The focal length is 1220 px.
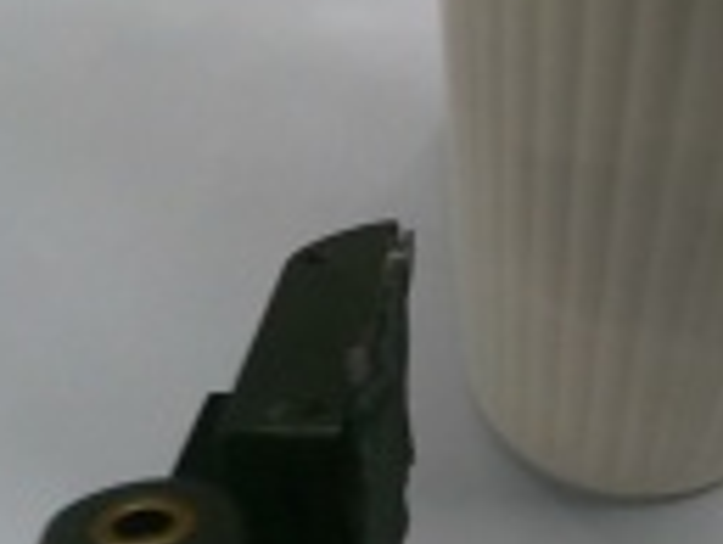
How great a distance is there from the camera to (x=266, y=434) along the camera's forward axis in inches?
2.93

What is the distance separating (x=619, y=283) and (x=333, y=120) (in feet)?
0.34

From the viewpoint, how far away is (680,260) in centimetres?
13.9

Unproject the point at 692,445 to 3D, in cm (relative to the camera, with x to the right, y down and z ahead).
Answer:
(4.8, 2.5, 17.1)

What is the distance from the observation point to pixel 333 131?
235 mm

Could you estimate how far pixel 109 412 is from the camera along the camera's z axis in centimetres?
20.7

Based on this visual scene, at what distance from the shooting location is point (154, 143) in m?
0.24

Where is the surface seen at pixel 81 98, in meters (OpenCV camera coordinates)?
(-0.054, -0.034, 0.247)

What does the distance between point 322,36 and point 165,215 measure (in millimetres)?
51

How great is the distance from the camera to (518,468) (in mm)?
194

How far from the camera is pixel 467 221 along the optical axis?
0.16 m

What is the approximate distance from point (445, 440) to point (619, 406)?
40 mm

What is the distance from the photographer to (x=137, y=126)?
0.24 meters

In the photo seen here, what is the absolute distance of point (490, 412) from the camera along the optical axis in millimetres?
191

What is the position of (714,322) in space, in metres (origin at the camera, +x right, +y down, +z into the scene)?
(0.044, 0.006, 0.148)
